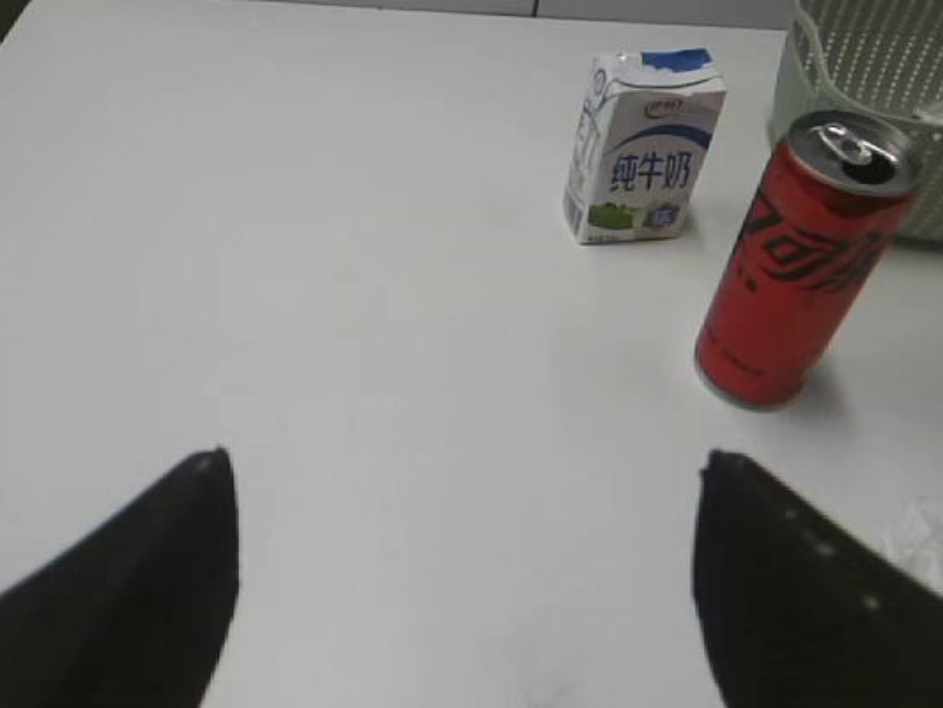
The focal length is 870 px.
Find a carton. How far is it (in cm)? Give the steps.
Pixel: (646, 149)
Edge pixels: (613, 243), (668, 50)
Size in pixels = sqrt((668 - 613)^2 + (243 - 50)^2) = 201 px
Real size: about 10.9 cm
Depth = focal length * real size / size in pixels = 870 * 10.9 / 201 = 47.2 cm
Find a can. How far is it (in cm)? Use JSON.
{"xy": [797, 268], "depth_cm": 36.3}
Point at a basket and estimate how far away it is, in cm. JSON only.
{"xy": [906, 98], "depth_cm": 62.4}
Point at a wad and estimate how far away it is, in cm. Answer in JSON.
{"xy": [940, 538], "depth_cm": 34.3}
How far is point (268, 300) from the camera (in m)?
0.46
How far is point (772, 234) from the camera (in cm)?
36.5
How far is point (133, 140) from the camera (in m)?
0.54
